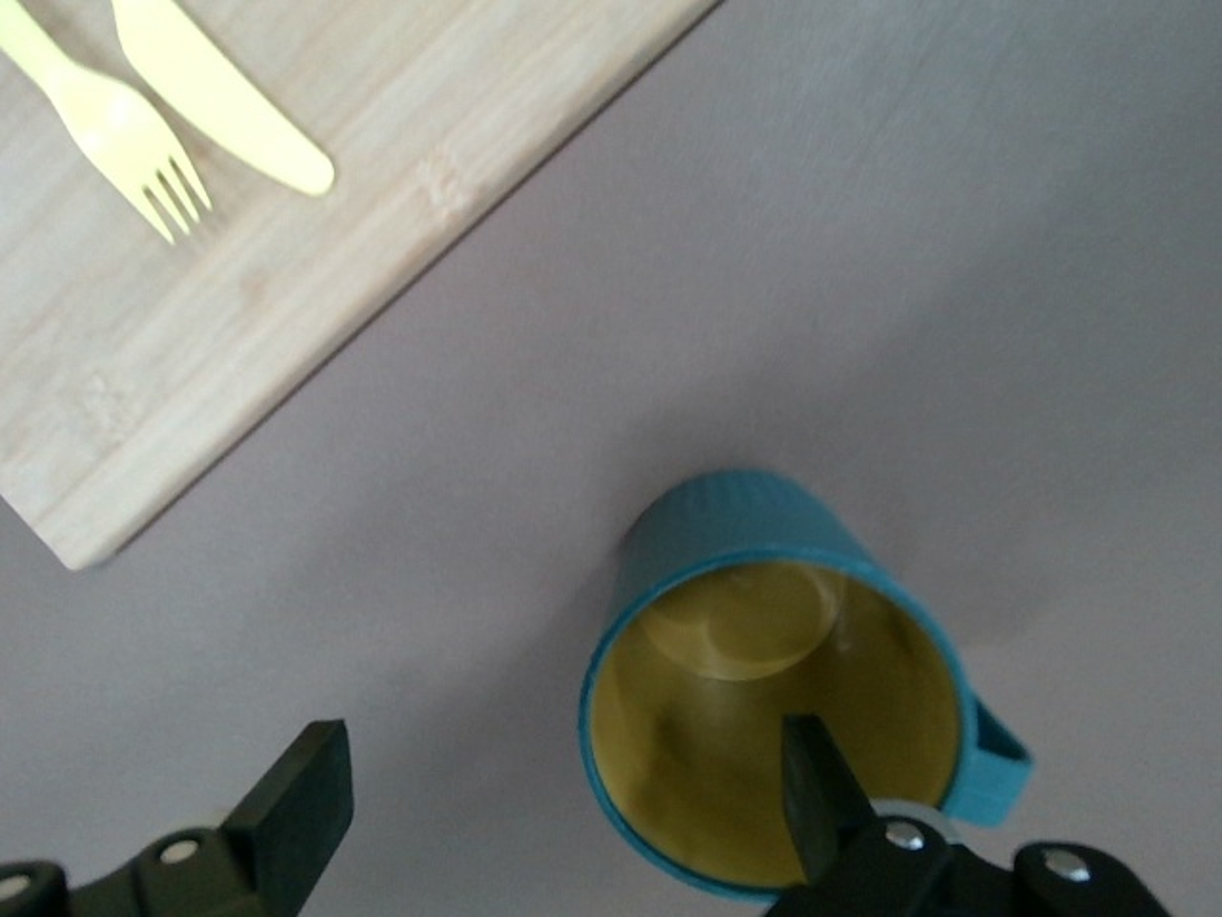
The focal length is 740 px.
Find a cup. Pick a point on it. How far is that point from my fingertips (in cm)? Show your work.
Where the fingertips would meet: pixel (567, 730), depth ≈ 16.4 cm
Cup: pixel (753, 612), depth ≈ 24.5 cm
Forward = object depth - fingertip depth = 24.5 - 16.4 = 8.1 cm
Right of the fingertips ≈ 5.6 cm
Down from the fingertips ≈ -1.0 cm
Total distance = √(forward² + right² + down²) = √(8.1² + 5.6² + (-1.0)²) = 9.9 cm
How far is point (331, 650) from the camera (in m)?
0.269
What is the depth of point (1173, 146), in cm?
21.2
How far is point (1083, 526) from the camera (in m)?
0.235
